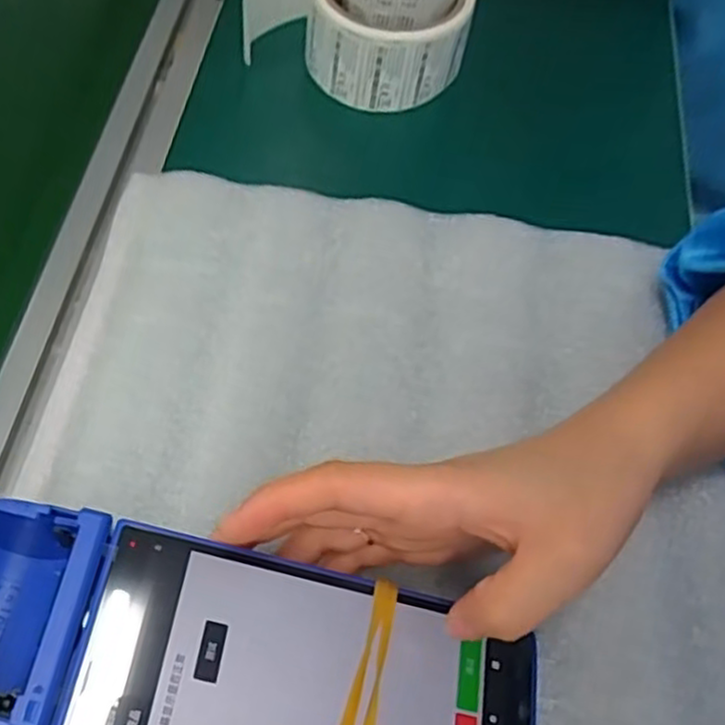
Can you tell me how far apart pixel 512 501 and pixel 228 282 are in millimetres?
200

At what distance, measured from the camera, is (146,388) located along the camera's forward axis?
33.2 cm

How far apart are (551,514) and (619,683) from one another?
0.319 ft

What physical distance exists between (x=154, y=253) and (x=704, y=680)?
0.315 metres

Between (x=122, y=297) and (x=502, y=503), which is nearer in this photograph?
(x=502, y=503)

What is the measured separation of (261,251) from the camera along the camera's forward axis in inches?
15.28

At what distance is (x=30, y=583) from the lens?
0.263 m

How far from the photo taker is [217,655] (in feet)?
0.754

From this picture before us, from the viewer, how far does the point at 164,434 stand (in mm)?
320

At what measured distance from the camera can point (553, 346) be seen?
1.245ft

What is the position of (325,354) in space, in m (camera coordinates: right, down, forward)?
(-0.019, -0.002, 0.358)

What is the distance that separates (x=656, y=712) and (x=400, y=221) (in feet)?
0.868

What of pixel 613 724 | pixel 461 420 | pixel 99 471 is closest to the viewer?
pixel 613 724

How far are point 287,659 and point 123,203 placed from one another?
0.261 m

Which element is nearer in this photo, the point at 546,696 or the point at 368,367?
the point at 546,696

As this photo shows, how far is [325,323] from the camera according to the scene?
370 mm

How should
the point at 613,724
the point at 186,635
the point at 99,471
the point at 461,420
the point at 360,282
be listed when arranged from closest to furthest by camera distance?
the point at 186,635 → the point at 613,724 → the point at 99,471 → the point at 461,420 → the point at 360,282

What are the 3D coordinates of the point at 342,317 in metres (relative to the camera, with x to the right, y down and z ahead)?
(-0.012, -0.020, 0.374)

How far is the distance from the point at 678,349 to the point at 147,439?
9.24 inches

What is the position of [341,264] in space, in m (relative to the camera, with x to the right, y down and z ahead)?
(-0.013, -0.047, 0.393)

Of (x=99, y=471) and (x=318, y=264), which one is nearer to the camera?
(x=99, y=471)

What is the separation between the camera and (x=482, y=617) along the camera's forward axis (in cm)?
23.3

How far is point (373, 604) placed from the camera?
25.8 centimetres
